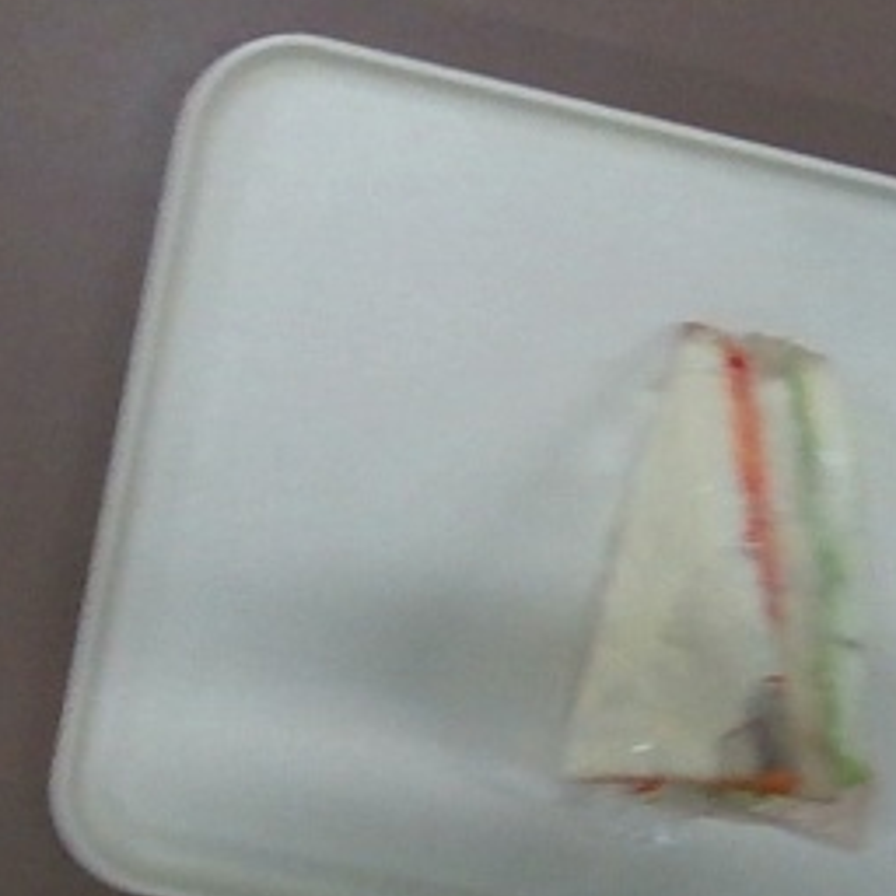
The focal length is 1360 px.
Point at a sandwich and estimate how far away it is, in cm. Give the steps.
Location: (729, 596)
Edges: (707, 809), (799, 349)
Apparent span = sqrt((799 - 707)^2 + (809 - 349)^2) = 469 px
Actual span ≈ 14.7 cm
Depth = focal length * actual span / apparent span = 1360 * 14.7 / 469 = 42.6 cm
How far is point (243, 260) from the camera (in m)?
0.403
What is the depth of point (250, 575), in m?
0.417
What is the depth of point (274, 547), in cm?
41.6
